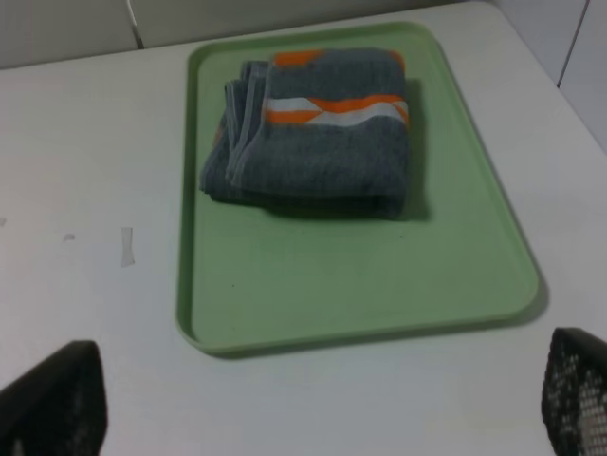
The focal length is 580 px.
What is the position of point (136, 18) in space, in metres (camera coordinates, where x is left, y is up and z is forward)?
(0.178, 0.221, 0.612)

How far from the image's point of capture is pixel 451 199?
0.488m

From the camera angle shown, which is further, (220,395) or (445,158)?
(445,158)

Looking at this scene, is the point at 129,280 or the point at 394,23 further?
the point at 394,23

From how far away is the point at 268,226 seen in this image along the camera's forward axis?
0.475m

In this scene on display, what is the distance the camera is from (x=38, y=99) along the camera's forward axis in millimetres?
589

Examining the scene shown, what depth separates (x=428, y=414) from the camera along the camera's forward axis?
0.374 metres

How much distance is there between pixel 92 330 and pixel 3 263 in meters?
0.103

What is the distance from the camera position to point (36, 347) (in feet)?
1.352

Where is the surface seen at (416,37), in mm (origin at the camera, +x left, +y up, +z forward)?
(-121, 209, 635)

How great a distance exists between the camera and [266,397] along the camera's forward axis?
38.4 centimetres

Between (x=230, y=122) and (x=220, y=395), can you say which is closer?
(x=220, y=395)

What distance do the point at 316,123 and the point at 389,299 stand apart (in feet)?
0.562

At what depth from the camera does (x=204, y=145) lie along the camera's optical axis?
1.771 ft

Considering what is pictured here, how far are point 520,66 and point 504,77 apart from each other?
2.5cm

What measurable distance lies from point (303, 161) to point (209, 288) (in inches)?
4.91

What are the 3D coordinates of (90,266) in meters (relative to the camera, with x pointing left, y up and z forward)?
(0.168, -0.029, 0.456)

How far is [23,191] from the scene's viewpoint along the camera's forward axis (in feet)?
1.667

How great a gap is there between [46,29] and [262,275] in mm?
370

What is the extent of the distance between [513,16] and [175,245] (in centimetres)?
44.7

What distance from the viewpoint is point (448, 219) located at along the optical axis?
0.474 meters
